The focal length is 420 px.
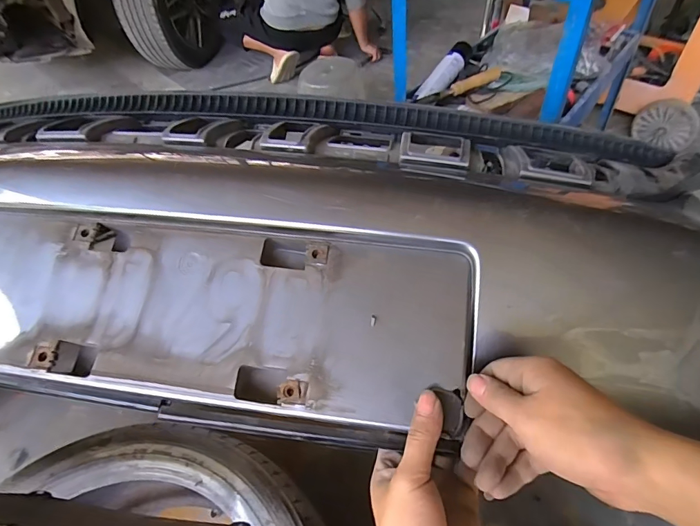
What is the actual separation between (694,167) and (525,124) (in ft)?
0.61

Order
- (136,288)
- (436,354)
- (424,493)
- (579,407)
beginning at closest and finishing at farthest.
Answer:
1. (579,407)
2. (424,493)
3. (436,354)
4. (136,288)

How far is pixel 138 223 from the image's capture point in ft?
1.31

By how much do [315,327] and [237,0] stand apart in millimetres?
2371

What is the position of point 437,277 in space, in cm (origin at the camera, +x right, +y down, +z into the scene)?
(7.3, 1.2, 34.8)

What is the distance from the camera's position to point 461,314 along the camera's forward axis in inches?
13.29

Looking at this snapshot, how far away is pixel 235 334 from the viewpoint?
0.36m

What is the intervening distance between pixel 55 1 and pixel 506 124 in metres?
2.25

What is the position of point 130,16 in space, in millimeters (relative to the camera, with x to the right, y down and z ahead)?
(-959, -1080, 1887)

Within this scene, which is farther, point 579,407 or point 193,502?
point 193,502

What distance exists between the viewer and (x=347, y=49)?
2062 mm

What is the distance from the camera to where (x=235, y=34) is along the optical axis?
2146mm

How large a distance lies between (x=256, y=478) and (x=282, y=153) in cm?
48.9

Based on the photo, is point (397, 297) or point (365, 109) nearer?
point (397, 297)

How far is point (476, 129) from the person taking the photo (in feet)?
1.57

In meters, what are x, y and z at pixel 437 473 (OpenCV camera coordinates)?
(0.069, 0.165, 0.327)

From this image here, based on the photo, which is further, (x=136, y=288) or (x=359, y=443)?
(x=136, y=288)

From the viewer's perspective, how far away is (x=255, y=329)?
358 millimetres

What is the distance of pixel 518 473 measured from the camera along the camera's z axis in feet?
0.96

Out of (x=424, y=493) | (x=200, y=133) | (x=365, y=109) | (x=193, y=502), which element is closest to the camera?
(x=424, y=493)

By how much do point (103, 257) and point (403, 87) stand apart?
0.73 m

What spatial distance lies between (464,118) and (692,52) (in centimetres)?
134.4

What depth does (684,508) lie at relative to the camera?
0.20m
